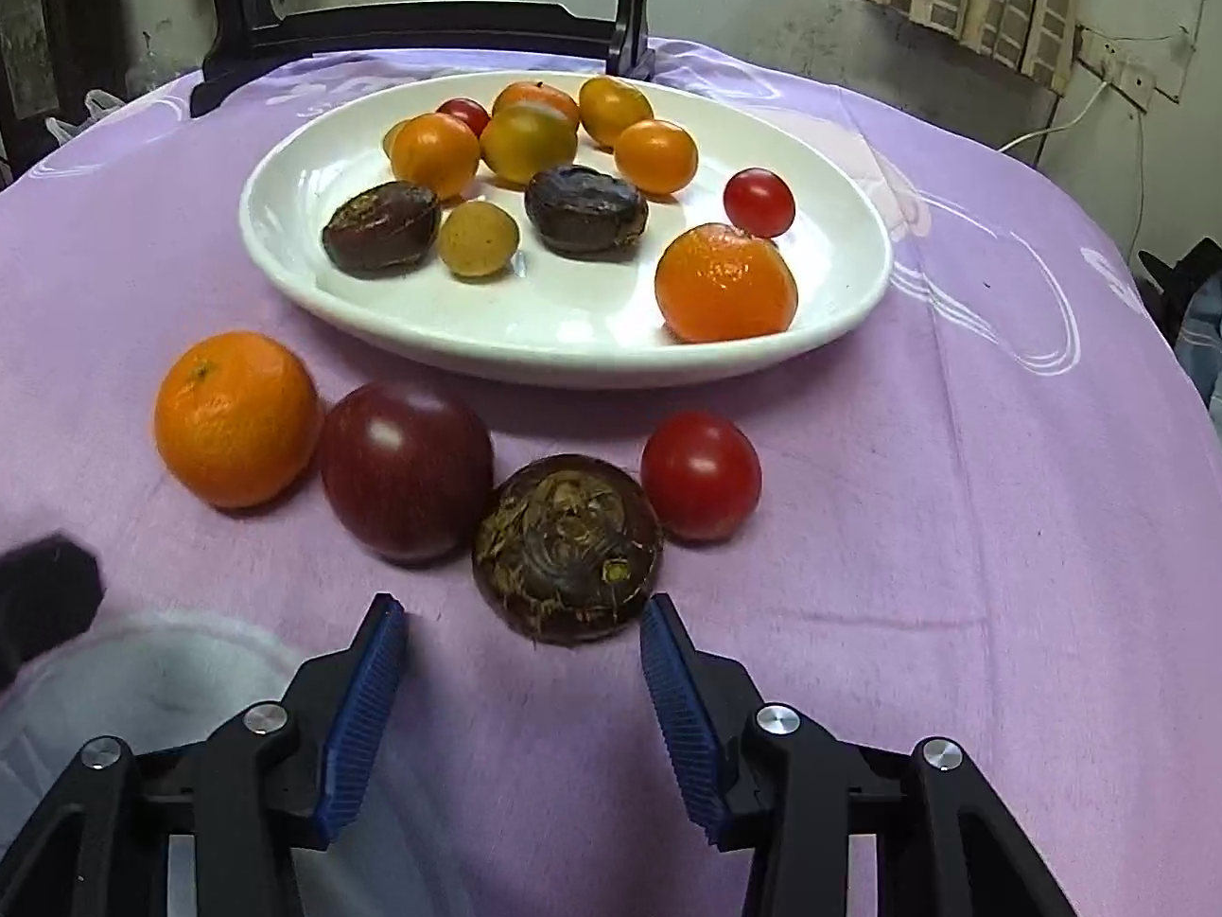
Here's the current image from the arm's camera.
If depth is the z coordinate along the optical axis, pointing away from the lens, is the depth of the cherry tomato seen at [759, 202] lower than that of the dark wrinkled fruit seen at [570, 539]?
No
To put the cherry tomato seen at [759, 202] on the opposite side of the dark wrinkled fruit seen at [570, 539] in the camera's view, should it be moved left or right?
Left
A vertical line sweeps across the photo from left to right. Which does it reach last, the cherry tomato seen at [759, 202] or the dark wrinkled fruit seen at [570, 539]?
The cherry tomato
